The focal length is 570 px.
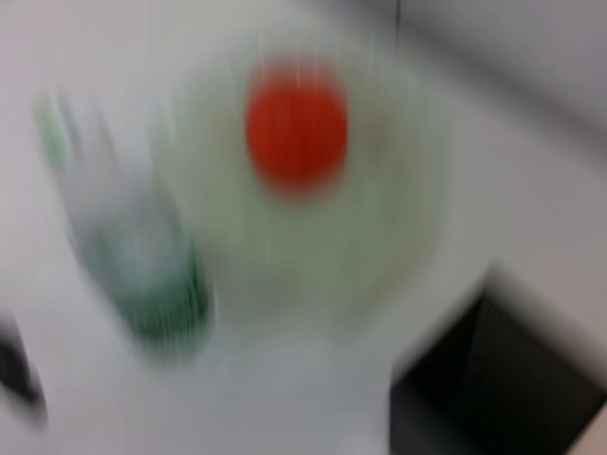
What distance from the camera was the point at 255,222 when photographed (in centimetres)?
42.1

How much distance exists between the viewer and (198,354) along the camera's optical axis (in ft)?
1.230

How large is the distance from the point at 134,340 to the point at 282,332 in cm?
9.9

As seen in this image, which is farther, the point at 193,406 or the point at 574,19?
the point at 574,19

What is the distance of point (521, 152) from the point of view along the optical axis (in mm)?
436

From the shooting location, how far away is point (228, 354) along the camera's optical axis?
373mm

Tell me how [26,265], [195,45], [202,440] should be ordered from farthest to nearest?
[195,45]
[26,265]
[202,440]

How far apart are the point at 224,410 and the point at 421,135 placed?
0.827ft

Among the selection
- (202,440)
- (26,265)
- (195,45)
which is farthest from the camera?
(195,45)

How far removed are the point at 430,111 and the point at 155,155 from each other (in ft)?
0.734

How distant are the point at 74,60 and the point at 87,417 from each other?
331 mm

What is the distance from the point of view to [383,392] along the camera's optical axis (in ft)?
1.149

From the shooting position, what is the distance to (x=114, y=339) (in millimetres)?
386

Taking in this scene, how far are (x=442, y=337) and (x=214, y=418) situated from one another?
15.9cm

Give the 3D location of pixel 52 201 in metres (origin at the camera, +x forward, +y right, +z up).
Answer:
(0.456, -0.202, 0.022)

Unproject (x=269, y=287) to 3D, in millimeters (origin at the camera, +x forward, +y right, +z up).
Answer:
(394, -28, -41)

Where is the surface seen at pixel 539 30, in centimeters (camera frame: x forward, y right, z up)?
(46.3, 18.3, 15.8)

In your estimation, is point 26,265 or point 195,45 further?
point 195,45

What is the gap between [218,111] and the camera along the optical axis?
1.580 ft

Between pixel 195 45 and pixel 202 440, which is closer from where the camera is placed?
pixel 202 440

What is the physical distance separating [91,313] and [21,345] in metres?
0.049

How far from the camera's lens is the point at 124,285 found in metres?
0.320

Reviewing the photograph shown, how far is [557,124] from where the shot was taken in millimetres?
448
